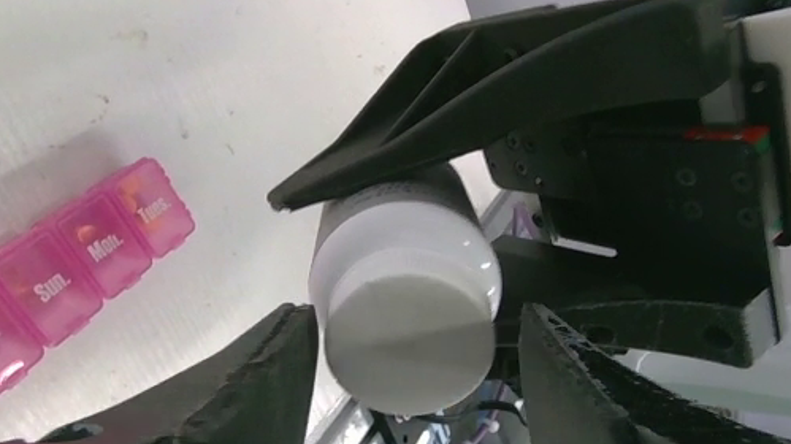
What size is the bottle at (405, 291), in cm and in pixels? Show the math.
Actual span ≈ 6.0 cm
Edge pixels: (370, 187), (444, 407)
Span in pixels = √((444 − 370)² + (407 − 187)²) = 232 px
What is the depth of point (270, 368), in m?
0.099
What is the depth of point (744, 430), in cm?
7.6
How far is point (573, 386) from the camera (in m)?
0.092
